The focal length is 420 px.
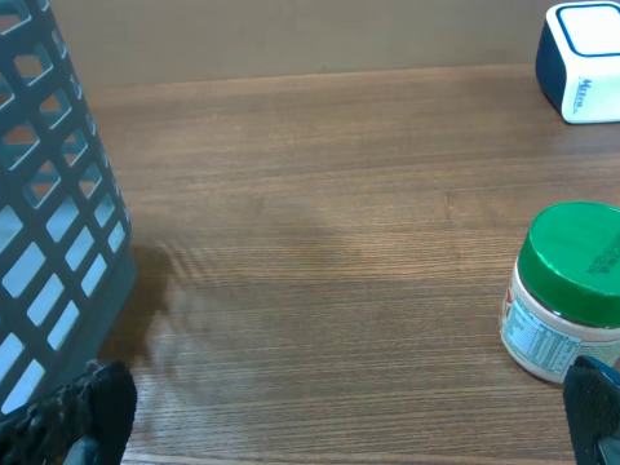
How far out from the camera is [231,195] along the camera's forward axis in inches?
15.85

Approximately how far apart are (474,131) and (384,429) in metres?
0.33

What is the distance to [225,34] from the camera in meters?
0.57

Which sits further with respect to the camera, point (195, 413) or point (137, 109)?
point (137, 109)

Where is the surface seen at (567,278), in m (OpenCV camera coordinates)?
(0.117, 0.021, 0.179)

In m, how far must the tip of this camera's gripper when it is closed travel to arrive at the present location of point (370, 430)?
0.15

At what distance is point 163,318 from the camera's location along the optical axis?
304 millimetres

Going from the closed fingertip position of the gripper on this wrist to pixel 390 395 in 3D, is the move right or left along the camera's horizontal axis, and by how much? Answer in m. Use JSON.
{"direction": "right", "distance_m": 0.038}

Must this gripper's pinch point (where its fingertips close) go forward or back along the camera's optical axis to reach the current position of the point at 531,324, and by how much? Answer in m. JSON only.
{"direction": "forward", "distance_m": 0.111}

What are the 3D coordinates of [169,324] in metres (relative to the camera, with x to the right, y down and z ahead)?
(-0.096, 0.064, 0.299)

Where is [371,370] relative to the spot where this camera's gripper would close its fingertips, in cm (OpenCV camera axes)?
(2.9, 4.9, 15.6)

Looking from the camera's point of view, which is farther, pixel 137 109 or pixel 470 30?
pixel 137 109

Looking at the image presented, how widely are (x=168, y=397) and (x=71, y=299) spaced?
7.9 cm

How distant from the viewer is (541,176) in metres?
0.36

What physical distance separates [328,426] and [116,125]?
0.46 m

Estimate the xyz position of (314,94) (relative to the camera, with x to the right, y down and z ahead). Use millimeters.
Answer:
(7, -177, 541)

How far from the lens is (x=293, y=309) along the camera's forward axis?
0.29m

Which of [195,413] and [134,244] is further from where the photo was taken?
[134,244]

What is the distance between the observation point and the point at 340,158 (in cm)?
42.7

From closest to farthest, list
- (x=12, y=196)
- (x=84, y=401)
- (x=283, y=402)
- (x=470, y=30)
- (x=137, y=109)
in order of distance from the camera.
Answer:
(x=84, y=401)
(x=12, y=196)
(x=283, y=402)
(x=470, y=30)
(x=137, y=109)

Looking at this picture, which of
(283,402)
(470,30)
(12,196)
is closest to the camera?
(12,196)

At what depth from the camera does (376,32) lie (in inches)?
21.50

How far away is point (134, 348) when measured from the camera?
289 millimetres

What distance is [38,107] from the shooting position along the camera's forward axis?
222 mm

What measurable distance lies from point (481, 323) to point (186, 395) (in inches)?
7.41

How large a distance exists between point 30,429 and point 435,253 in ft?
0.92

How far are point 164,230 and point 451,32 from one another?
436 millimetres
